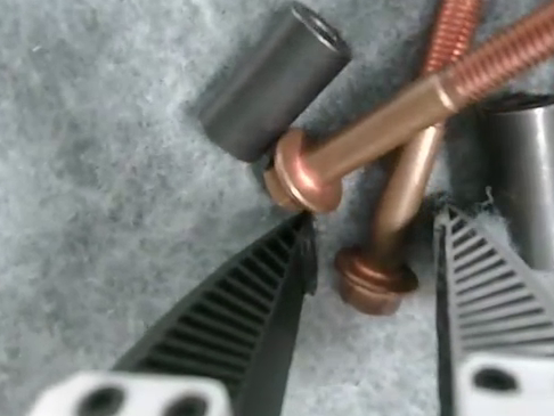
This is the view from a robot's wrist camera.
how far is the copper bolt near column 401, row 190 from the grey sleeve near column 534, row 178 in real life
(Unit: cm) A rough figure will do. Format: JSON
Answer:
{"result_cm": 3}
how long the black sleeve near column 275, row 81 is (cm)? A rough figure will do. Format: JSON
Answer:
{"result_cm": 4}
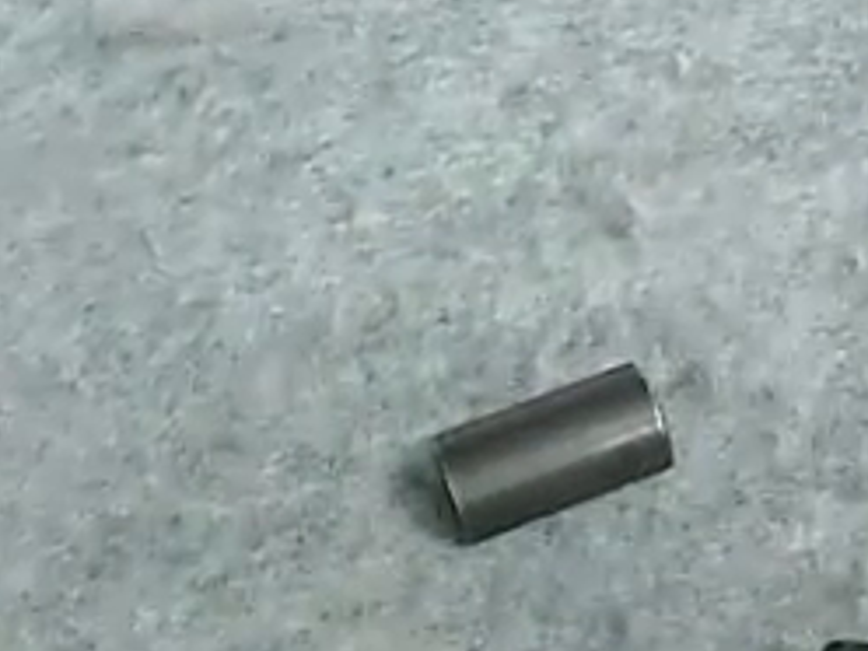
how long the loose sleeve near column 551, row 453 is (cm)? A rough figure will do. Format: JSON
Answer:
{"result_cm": 3}
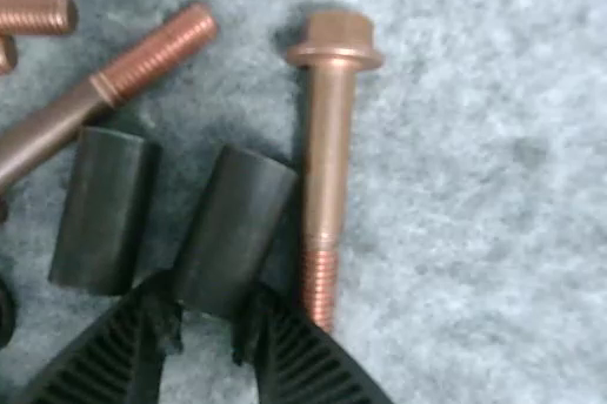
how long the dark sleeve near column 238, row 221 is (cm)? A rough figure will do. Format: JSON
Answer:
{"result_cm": 3}
